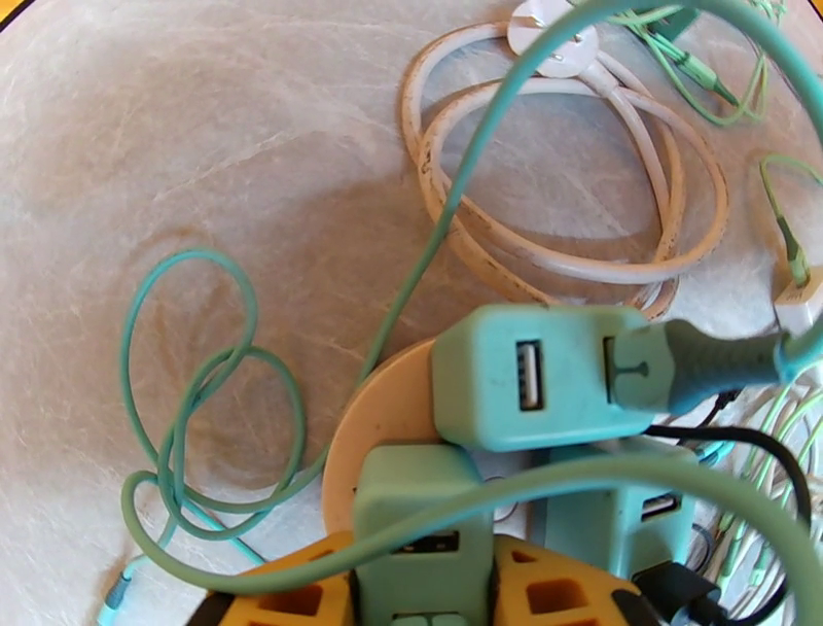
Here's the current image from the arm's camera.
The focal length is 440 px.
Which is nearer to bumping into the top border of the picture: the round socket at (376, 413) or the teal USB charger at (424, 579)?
the round socket
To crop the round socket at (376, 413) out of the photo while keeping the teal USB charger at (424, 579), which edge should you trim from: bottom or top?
top
